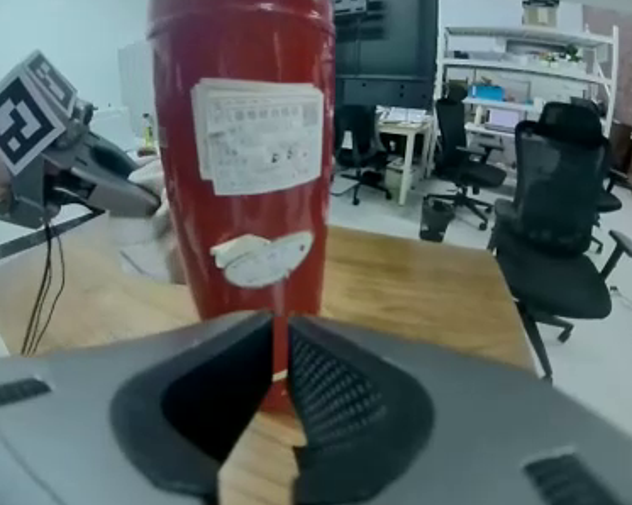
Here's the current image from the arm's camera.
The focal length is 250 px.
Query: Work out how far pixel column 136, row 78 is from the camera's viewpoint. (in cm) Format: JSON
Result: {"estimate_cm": 127.1}
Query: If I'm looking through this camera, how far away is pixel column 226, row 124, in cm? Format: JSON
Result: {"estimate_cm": 10.6}
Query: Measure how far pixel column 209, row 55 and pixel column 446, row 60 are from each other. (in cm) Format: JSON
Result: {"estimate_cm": 330.2}
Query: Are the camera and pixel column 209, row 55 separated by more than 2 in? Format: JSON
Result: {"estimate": true}
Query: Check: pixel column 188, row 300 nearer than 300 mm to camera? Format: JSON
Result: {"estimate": false}
